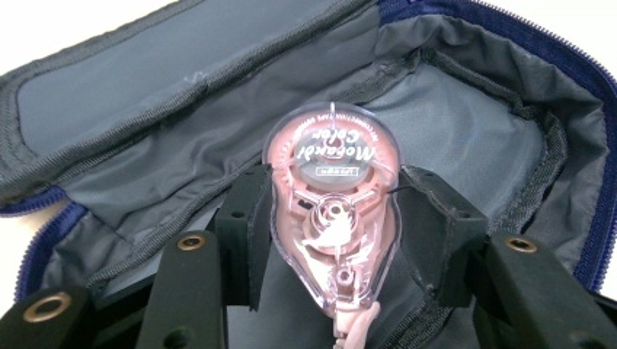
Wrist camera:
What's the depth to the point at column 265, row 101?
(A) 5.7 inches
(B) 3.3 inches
A

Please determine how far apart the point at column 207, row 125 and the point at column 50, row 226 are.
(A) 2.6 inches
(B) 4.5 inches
A

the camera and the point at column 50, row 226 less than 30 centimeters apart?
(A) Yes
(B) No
A

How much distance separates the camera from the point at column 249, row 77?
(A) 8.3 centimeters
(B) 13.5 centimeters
B

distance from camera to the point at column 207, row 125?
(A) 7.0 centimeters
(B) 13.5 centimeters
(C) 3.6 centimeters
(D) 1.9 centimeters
B

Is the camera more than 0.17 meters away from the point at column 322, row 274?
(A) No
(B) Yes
A

